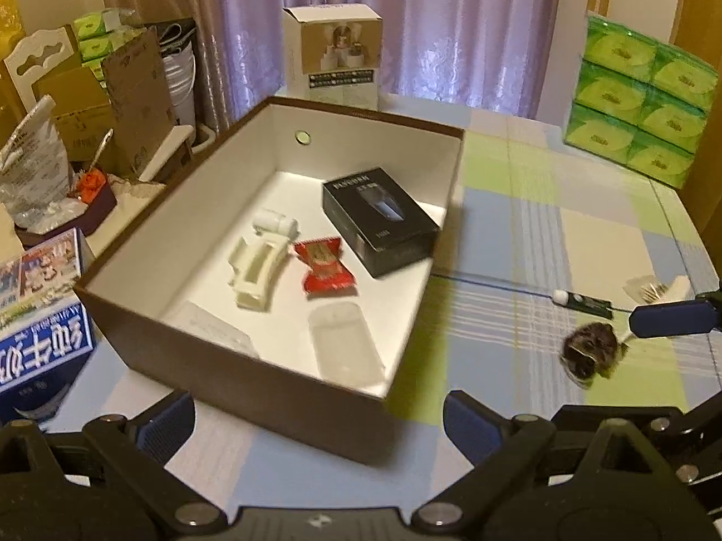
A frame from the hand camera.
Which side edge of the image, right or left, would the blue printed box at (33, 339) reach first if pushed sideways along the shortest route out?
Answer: left
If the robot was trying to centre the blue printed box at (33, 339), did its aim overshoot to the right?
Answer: yes
